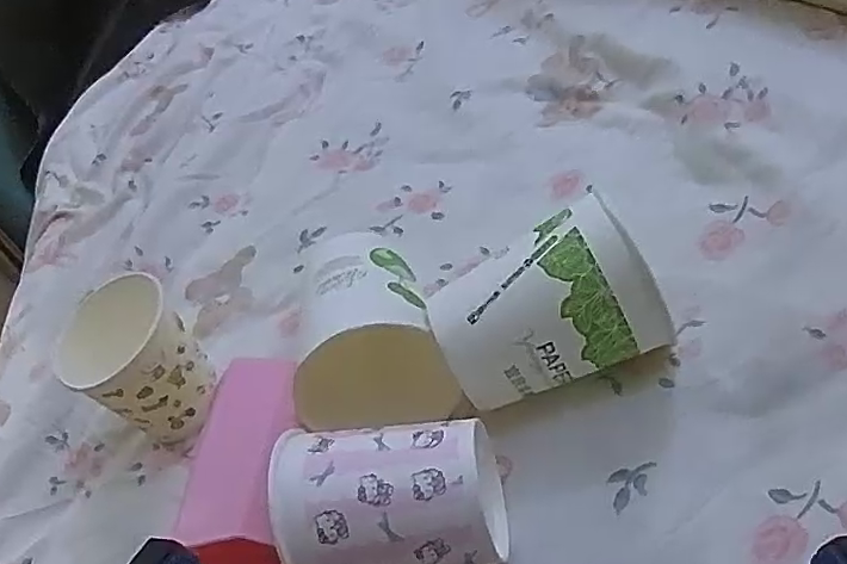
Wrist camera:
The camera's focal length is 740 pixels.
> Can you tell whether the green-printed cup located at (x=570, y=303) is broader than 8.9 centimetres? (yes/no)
No.
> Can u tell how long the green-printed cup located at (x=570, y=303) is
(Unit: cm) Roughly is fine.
8 centimetres.
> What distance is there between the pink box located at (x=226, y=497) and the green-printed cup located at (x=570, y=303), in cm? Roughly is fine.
15 centimetres.
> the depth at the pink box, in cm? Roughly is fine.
26 centimetres.
